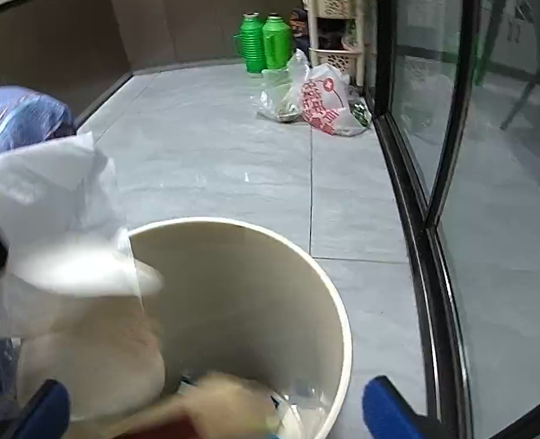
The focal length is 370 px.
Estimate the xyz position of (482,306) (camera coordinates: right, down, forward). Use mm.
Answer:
(384, 135, 549)

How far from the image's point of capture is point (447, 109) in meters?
0.753

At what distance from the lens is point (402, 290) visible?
78.9 cm

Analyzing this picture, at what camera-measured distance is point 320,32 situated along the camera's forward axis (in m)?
1.478

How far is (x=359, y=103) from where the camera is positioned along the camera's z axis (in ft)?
4.629

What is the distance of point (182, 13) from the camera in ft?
6.151

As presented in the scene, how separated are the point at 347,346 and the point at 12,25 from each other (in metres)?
1.646

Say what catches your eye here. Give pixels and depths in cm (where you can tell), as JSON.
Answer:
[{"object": "bin", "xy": [246, 286], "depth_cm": 27.9}, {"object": "box", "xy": [180, 429]}, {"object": "blurred cup", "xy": [99, 358]}]

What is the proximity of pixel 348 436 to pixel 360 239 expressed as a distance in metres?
0.512

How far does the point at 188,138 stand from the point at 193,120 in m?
0.168

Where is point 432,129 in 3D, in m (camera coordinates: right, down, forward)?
(0.439, -0.253, 0.884)

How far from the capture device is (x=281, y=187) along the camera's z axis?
43.43 inches

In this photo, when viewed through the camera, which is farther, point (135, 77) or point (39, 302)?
point (135, 77)

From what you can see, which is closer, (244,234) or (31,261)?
(31,261)

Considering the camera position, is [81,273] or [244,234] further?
[244,234]

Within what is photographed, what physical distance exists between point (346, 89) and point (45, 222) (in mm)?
1363

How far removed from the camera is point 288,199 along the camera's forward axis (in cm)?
105.6

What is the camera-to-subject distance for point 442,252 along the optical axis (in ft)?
2.626
